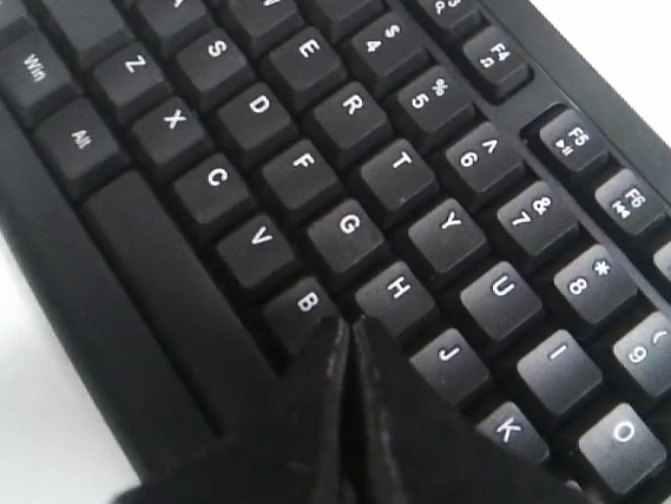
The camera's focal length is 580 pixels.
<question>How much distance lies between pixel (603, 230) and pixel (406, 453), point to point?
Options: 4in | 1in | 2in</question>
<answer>4in</answer>
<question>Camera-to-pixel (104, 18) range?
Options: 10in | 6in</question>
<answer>6in</answer>
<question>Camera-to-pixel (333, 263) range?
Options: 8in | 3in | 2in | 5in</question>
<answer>5in</answer>
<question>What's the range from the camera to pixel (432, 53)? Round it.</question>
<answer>6in</answer>
